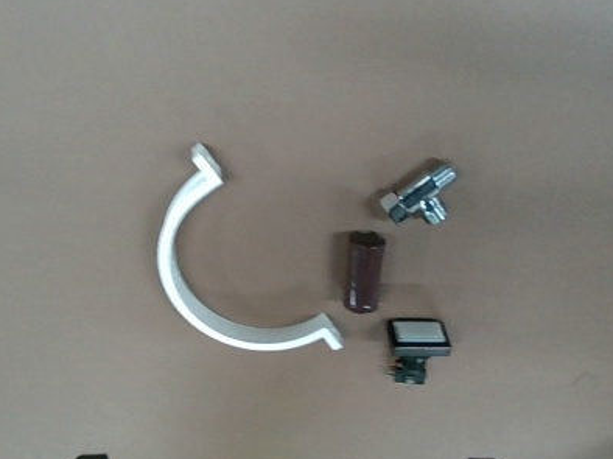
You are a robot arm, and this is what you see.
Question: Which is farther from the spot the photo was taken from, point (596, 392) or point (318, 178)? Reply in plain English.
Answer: Point (596, 392) is deeper.

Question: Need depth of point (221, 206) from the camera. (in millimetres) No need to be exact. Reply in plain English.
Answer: The camera is 465 mm from point (221, 206).

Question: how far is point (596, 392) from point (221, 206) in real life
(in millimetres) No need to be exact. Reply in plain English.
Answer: 403 mm

